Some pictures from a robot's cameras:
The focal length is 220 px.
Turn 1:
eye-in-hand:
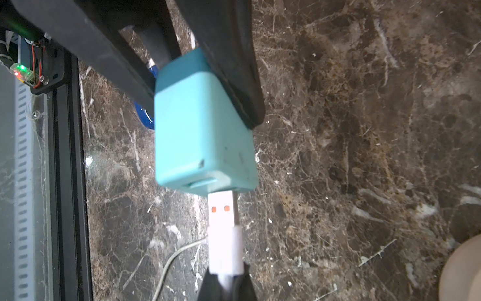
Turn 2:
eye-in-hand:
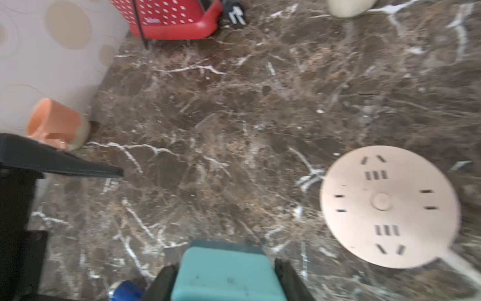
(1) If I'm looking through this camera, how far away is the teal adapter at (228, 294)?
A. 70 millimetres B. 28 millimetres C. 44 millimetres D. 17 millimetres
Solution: A.
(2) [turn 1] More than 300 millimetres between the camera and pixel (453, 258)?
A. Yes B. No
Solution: B.
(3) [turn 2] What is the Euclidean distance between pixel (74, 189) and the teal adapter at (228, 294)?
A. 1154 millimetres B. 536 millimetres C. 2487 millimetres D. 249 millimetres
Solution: B.
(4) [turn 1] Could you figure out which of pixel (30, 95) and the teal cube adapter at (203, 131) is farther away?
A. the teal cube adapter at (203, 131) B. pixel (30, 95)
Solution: B.
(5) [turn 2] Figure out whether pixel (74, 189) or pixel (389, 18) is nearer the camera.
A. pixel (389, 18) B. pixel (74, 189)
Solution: A.
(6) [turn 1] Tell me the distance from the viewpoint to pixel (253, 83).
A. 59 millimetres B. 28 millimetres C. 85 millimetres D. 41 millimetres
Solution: C.
